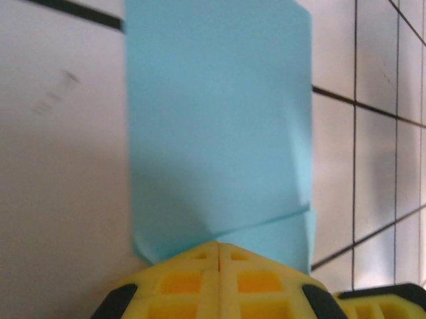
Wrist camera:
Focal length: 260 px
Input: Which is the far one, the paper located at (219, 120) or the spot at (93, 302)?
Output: the paper located at (219, 120)
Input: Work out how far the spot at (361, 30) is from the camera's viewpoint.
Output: roughly 18.8 cm
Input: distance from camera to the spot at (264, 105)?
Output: roughly 11.7 cm
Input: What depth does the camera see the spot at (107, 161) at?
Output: roughly 7.2 cm
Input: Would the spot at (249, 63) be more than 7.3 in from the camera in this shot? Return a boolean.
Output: false
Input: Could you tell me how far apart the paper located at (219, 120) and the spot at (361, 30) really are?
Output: roughly 15.8 cm
